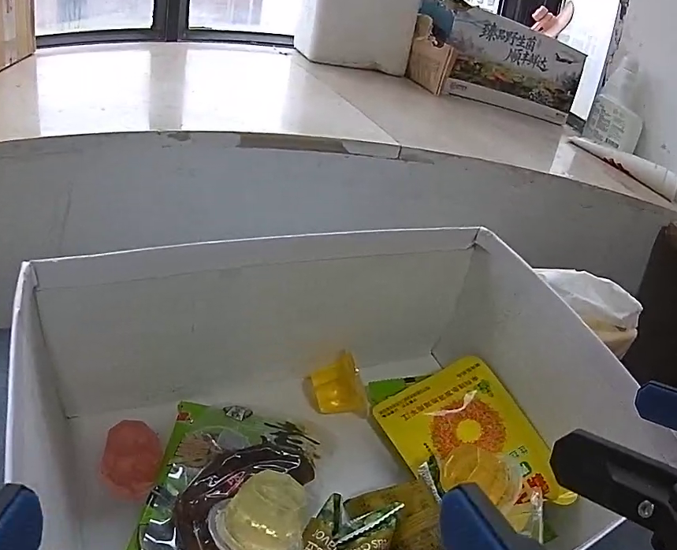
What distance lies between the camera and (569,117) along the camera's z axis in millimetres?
854

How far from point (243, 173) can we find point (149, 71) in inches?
10.53

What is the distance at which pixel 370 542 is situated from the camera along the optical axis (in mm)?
209

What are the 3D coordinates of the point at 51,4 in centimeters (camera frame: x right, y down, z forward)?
(-47.6, -51.8, 66.5)

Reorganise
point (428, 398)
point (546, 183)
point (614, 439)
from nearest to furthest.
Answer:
1. point (614, 439)
2. point (428, 398)
3. point (546, 183)

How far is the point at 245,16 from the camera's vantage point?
0.816 meters

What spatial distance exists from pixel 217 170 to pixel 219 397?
0.589 feet

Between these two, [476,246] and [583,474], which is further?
[476,246]

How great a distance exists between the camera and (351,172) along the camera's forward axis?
1.347 ft

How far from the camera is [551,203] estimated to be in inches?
19.81

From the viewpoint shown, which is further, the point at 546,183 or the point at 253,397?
the point at 546,183

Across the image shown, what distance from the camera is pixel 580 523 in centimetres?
24.6

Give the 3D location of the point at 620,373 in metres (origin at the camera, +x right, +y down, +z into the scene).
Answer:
(0.159, 0.047, 0.233)

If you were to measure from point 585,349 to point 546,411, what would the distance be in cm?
5.1

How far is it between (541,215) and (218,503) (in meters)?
0.450

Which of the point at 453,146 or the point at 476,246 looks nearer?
the point at 476,246

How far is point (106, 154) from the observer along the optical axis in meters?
0.331

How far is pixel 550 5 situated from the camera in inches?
34.31

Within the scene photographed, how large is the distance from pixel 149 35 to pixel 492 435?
0.821 metres

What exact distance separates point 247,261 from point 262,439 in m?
0.099

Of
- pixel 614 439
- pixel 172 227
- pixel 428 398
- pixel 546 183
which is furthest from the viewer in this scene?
pixel 546 183

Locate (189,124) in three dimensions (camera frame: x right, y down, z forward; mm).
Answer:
(-113, -122, 360)

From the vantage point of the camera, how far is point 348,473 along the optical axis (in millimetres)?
273
